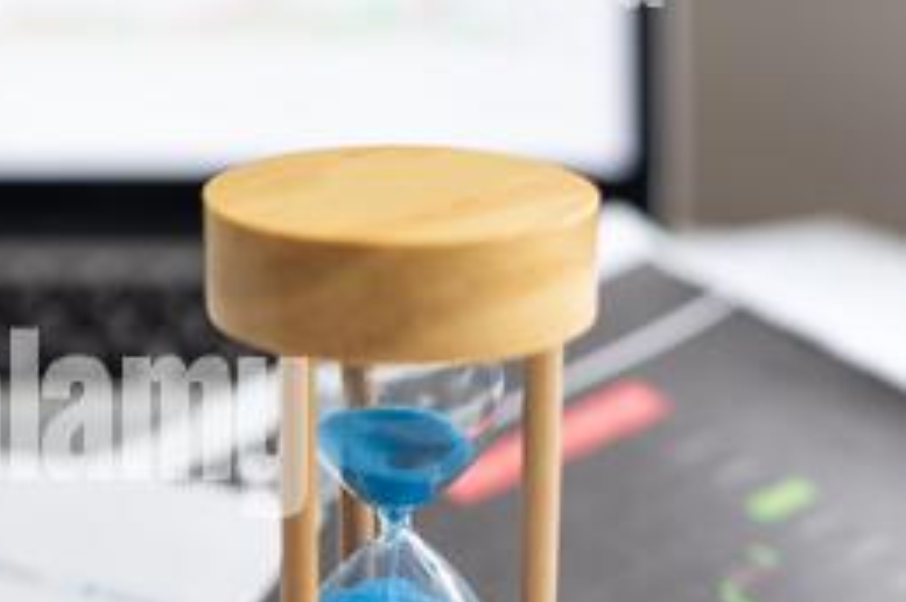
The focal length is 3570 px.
**Question:** From this vantage point, how far off is the wooden top cap of hourglass seen at <400, 253>? Tell me briefly.
**Answer:** It's 46.6 cm away.

**Question:** Determine the length of the wooden top cap of hourglass seen at <400, 253>. Tell me briefly.
**Answer:** close to 5.1 cm

